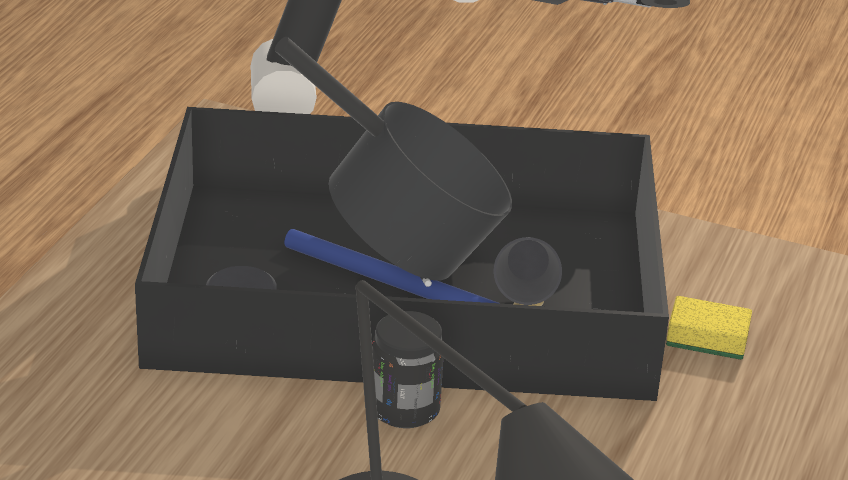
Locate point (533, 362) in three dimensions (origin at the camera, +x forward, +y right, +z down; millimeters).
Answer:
(2179, 125, 140)

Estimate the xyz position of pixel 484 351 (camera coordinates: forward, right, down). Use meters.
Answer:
(2.173, 0.069, 0.127)

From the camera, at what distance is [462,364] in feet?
5.633

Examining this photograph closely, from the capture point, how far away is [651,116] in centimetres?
461.3

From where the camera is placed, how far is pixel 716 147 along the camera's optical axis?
450.5 cm

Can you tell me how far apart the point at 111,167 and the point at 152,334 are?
7.168 ft

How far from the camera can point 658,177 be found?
438.1 cm

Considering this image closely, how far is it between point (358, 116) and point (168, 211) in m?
0.266

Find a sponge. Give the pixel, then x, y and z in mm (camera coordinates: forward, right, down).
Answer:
[709,327], at (2266, 339, 104)

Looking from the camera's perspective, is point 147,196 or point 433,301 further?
point 147,196

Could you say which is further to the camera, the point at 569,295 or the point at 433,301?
the point at 569,295

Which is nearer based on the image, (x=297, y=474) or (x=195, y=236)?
(x=297, y=474)

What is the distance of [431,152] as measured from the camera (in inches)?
95.76

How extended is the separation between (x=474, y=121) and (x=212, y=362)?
7.944ft

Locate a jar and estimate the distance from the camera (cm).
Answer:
(406, 373), 209.0 cm

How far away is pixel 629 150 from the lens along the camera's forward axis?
8.117ft

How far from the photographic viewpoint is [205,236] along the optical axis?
7.991 feet

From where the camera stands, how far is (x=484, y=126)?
2.466 metres

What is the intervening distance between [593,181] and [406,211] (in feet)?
1.140
